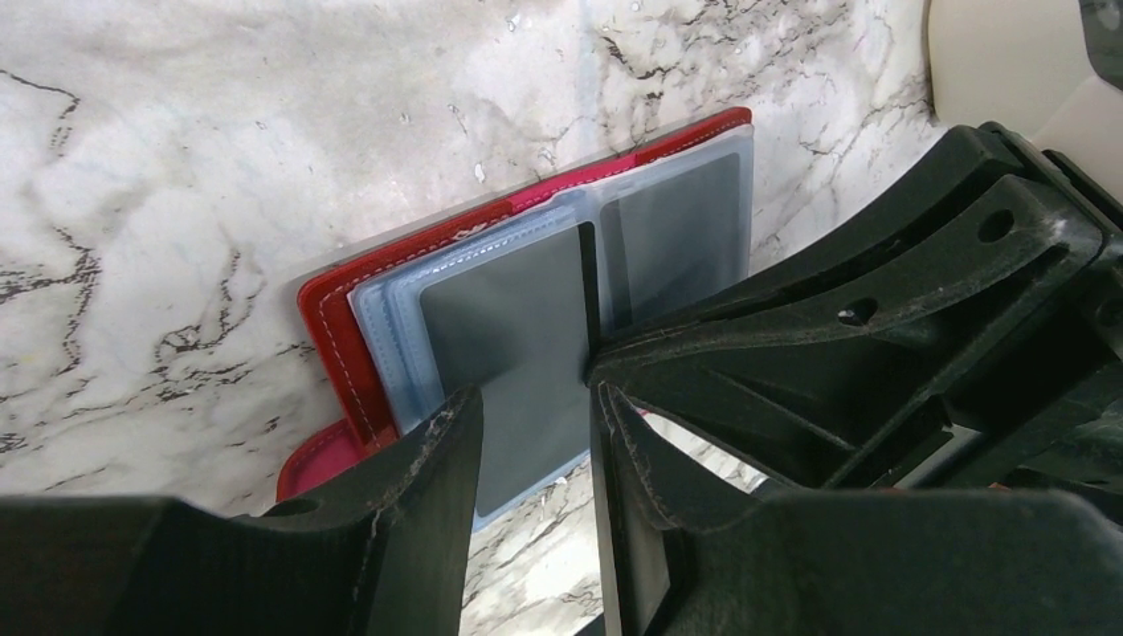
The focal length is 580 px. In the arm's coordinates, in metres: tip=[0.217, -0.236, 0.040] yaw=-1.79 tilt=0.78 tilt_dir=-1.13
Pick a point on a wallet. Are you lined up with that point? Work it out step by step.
Wallet: pixel (477, 304)
Where the gripper would land if lowered vertically: (496, 367)
Offset right in the picture: about -0.006 m
Offset up in the picture: about 0.021 m
Picture right, in the arm's axes = (cos(yaw), sin(yaw)) = (cos(-1.79), sin(-1.79)) = (-0.217, -0.976)
Picture up, in the arm's axes = (-sin(yaw), cos(yaw)) = (0.976, -0.217)
Move = offset right * picture right + offset up * picture up = -0.006 * (-0.217, -0.976) + 0.021 * (0.976, -0.217) = (0.022, 0.001) m
New position = tip + move = (0.217, -0.236) + (0.022, 0.001) = (0.239, -0.235) m
Length of the move = sqrt(0.022^2 + 0.001^2) = 0.022 m
Lined up (within 0.02 m)? 0.022 >= 0.02, so no
